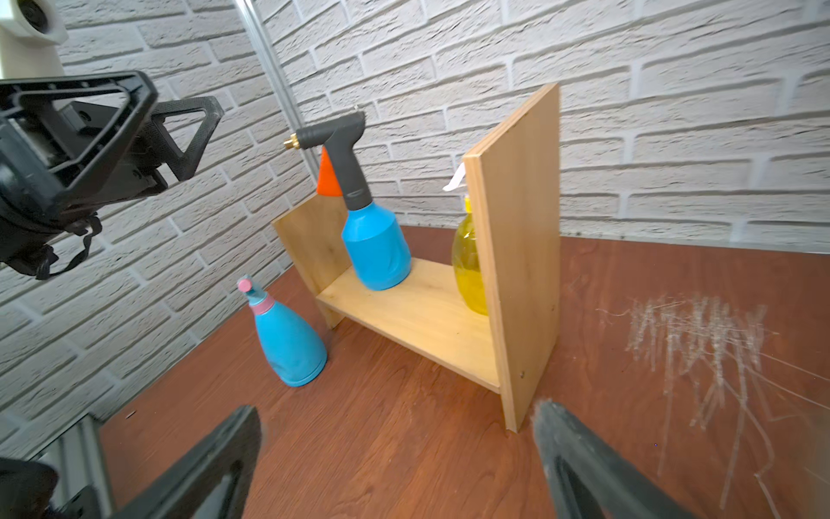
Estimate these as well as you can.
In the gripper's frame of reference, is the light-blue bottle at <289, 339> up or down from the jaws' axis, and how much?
down: 21.6 cm
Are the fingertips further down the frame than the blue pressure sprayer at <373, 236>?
yes
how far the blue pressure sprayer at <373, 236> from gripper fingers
34.9 cm
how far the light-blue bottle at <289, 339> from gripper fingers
39.1 cm
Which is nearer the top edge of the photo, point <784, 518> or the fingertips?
the fingertips
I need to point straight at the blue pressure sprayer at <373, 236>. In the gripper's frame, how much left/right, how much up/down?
left: 4.4 cm and down: 8.3 cm
